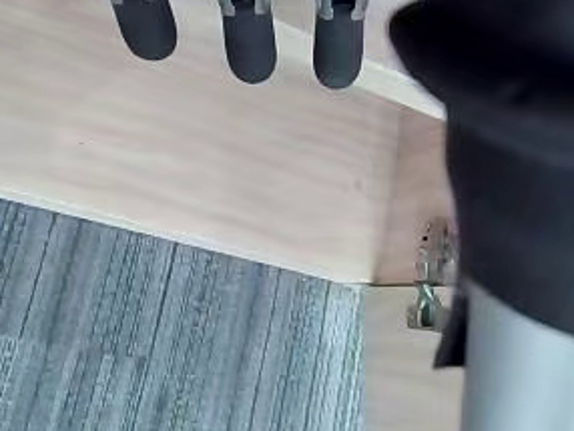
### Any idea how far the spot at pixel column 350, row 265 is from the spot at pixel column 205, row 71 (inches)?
10.2

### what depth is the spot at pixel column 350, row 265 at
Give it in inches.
26.4

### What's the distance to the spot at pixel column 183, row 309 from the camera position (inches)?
25.0

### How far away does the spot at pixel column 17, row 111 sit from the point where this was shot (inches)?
20.9

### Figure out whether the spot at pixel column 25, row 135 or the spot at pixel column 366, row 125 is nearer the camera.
spot at pixel column 25, row 135

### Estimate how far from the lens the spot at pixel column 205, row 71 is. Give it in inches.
23.8

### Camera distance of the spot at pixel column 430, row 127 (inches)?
23.4

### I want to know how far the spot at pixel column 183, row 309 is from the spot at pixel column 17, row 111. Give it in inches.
9.7

